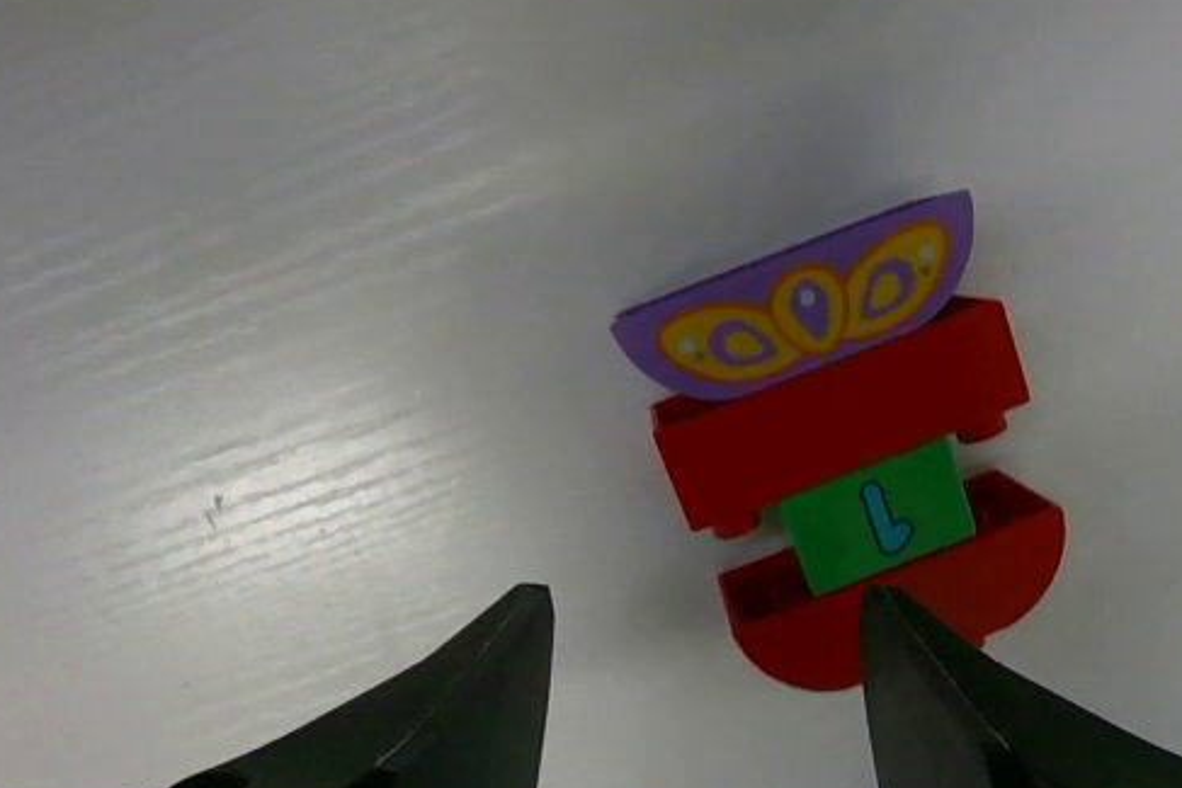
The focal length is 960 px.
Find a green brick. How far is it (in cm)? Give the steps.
Position in the image: (901, 510)
Opposite edges: (797, 550), (960, 486)
Apparent size = √((960 − 797)² + (550 − 486)²) = 175 px
Physical size ≈ 3.1 cm
Depth = focal length × physical size ÷ apparent size = 960 × 3.1 ÷ 175 = 17.0 cm
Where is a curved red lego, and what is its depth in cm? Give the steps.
Position in the image: (981, 583)
Opposite edges: (744, 649), (1063, 526)
Apparent size = √((1063 − 744)² + (649 − 526)²) = 342 px
Physical size ≈ 6.2 cm
Depth = focal length × physical size ÷ apparent size = 960 × 6.2 ÷ 342 = 17.4 cm
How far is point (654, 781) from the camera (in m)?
0.209
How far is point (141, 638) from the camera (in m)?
0.192
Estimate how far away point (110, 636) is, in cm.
19.2
